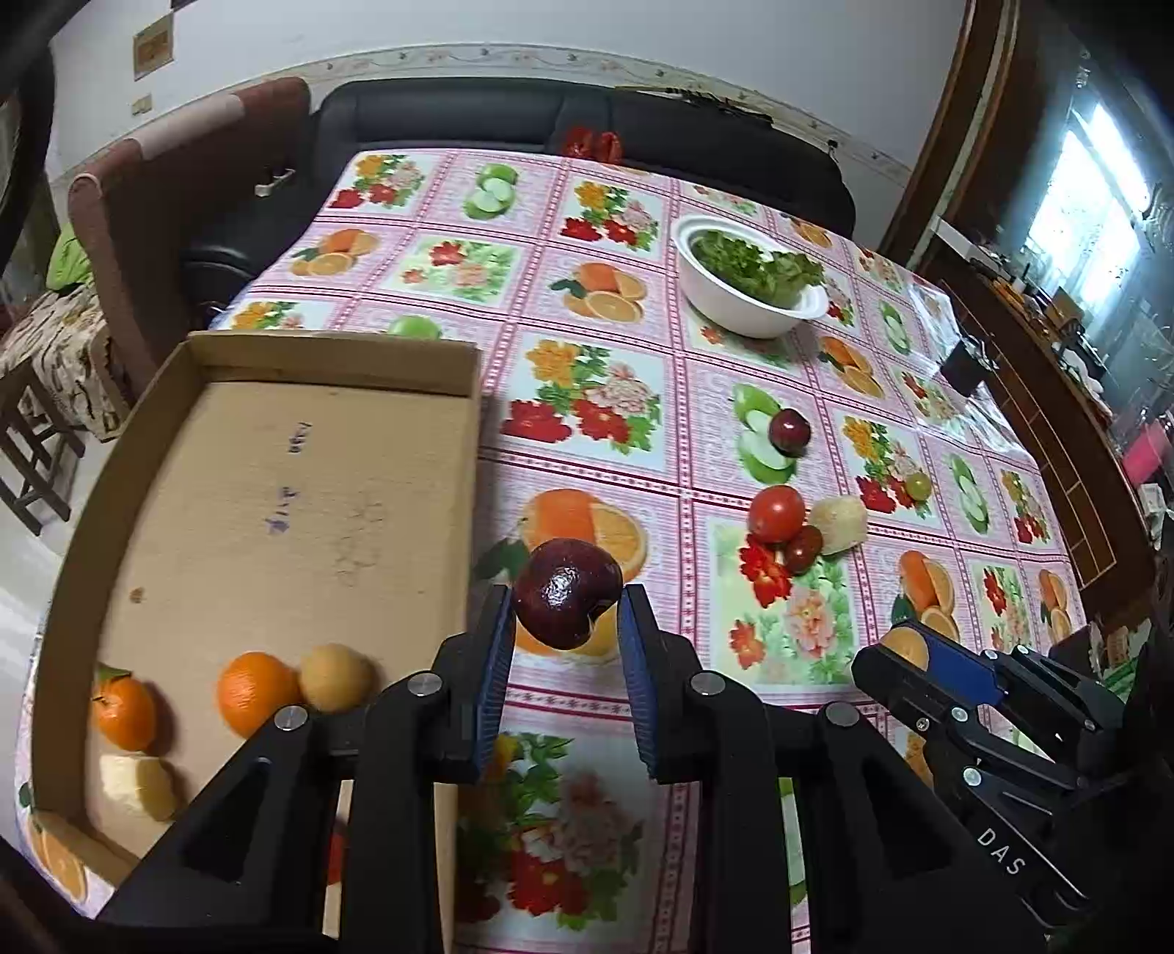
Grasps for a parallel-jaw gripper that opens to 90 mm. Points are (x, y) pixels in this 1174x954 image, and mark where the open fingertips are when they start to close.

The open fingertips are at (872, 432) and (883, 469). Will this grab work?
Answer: No

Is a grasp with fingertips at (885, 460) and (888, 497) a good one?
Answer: No

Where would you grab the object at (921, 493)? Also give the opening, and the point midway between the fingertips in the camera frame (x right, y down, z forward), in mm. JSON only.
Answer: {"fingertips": [[908, 470], [921, 511]], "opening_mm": 38, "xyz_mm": [271, 7, 273]}

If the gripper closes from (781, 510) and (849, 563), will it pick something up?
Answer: No

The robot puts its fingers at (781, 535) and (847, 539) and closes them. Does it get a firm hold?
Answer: No

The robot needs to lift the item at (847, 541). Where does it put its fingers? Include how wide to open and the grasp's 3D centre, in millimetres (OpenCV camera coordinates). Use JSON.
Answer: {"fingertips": [[736, 523], [856, 552]], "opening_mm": 90, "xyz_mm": [136, 33, 233]}

